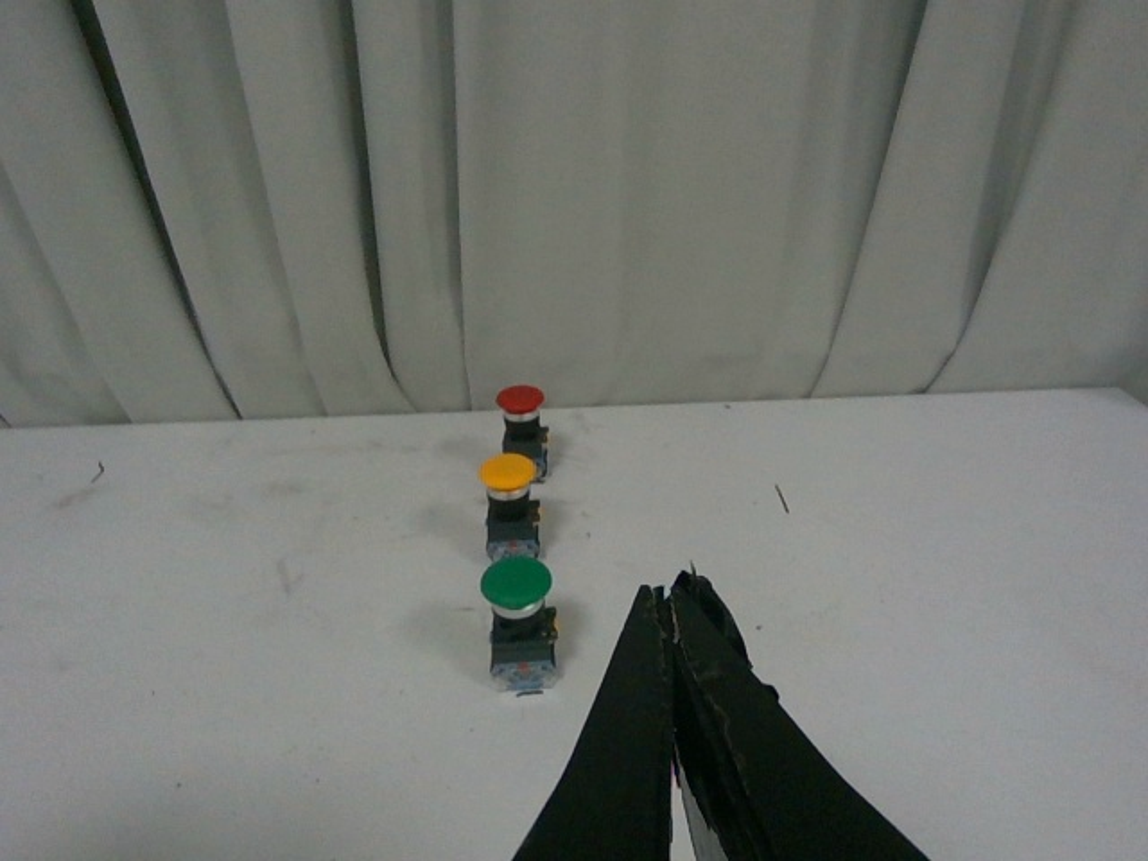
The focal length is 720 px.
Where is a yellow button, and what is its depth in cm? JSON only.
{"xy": [504, 474], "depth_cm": 47.2}
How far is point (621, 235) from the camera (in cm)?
59.2
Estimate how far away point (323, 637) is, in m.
0.455
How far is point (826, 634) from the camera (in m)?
0.447
